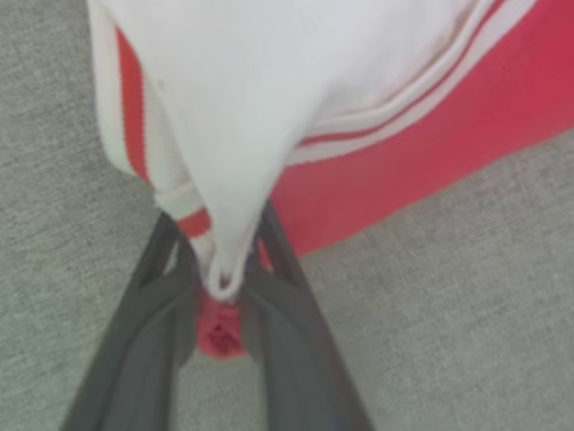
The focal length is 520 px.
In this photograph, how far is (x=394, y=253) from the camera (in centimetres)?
14.1

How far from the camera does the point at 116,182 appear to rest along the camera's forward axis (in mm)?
125

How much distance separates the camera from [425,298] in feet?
0.478

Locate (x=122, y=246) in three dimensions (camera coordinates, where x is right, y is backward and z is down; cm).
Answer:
(-4.0, -12.7, 0.8)

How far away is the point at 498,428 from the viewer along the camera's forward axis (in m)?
0.159

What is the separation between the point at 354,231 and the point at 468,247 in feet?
0.107

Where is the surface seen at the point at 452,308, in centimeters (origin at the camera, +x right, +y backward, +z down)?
(4.5, -14.8, 2.5)

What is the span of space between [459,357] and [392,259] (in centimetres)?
3.5

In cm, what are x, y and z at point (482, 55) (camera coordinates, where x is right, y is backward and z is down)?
(4.7, -12.7, -3.9)

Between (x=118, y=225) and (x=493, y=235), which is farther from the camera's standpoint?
(x=493, y=235)

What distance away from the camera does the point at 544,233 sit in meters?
0.149

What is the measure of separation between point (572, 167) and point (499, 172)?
2.2 centimetres

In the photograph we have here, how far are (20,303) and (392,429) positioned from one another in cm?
10.4

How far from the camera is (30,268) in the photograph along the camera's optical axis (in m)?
0.123

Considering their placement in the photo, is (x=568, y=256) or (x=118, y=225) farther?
(x=568, y=256)

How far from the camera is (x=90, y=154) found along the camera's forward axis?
12.3 cm

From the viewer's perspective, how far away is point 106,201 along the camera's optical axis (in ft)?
0.410

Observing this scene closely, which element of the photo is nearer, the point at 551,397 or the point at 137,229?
the point at 137,229

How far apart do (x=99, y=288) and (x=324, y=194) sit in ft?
0.197

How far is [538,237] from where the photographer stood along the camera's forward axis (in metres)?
0.149

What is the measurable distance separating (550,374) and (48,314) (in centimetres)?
13.9
